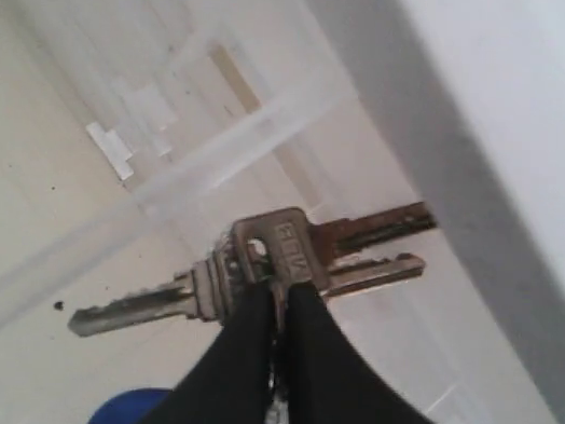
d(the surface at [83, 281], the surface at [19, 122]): 8.1 cm
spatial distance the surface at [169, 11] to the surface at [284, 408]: 23.5 cm
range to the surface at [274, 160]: 30.5 cm
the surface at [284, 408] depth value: 11.1 cm
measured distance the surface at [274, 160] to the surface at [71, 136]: 10.8 cm
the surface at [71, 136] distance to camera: 26.2 cm
